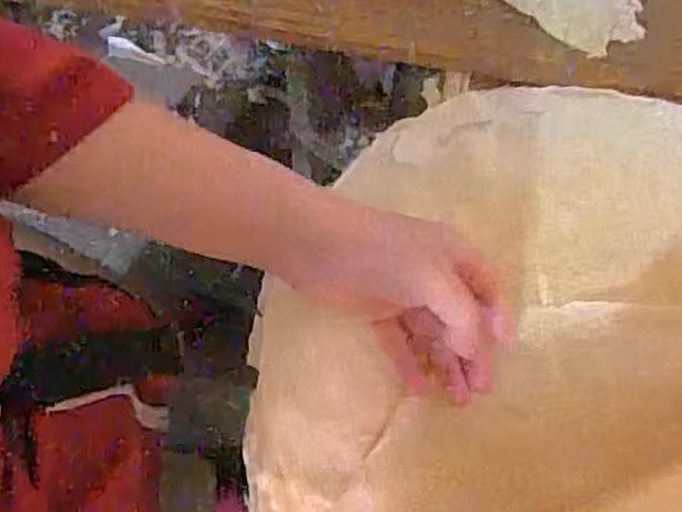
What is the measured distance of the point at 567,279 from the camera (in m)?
0.450

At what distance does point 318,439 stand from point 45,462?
0.152 metres

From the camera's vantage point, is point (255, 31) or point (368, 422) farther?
point (255, 31)

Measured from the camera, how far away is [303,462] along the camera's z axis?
43.8 cm

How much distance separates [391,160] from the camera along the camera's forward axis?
0.448m

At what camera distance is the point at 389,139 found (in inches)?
17.84

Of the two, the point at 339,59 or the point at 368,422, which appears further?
the point at 339,59

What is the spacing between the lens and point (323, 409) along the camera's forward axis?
44.0cm

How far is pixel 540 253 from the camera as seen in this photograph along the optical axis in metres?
0.451

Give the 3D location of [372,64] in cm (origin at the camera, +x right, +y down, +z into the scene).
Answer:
(2.0, -12.2, 48.8)

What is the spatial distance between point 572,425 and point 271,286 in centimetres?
18.5

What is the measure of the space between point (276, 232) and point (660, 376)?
0.240 meters

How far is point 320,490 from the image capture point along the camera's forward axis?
43.4 centimetres

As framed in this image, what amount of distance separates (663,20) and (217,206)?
319 millimetres

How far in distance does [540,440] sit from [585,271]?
10.1 cm

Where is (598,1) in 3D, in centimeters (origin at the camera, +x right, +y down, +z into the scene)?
(16.0, -15.8, 48.0)

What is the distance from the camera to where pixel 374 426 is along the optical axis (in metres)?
0.436

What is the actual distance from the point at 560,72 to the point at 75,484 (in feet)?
1.208

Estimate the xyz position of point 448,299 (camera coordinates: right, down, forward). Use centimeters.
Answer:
(5.2, 2.1, 37.2)

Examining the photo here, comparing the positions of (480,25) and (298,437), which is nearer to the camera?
(298,437)

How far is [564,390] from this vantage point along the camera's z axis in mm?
437
